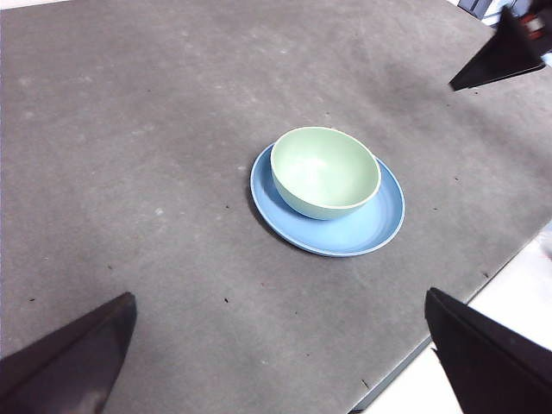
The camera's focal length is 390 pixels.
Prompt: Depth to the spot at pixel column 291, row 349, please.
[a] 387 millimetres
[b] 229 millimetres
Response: a

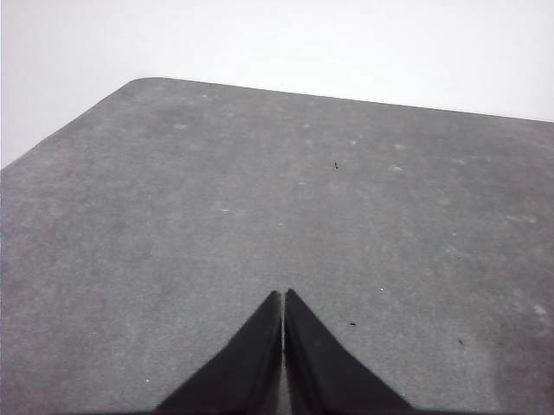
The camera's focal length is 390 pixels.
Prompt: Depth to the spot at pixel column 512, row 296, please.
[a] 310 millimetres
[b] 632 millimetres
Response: a

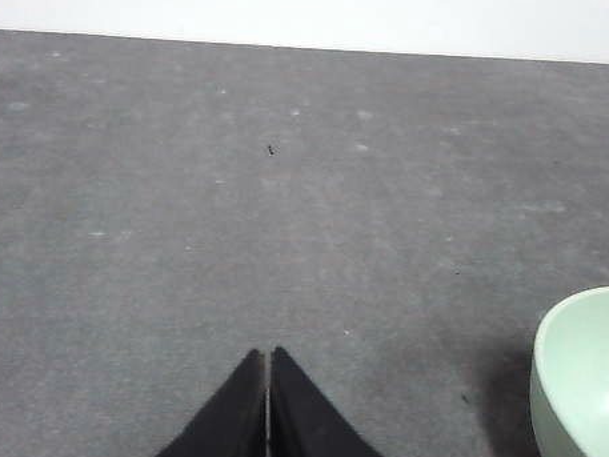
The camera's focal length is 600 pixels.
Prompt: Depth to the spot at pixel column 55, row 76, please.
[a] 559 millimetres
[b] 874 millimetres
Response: a

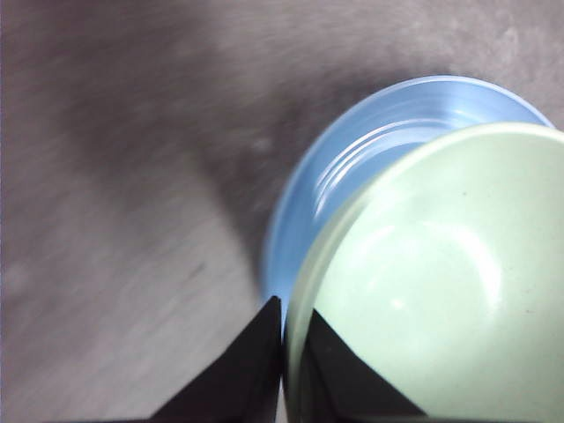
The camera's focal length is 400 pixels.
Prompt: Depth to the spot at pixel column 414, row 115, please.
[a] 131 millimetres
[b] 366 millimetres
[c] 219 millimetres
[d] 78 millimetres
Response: c

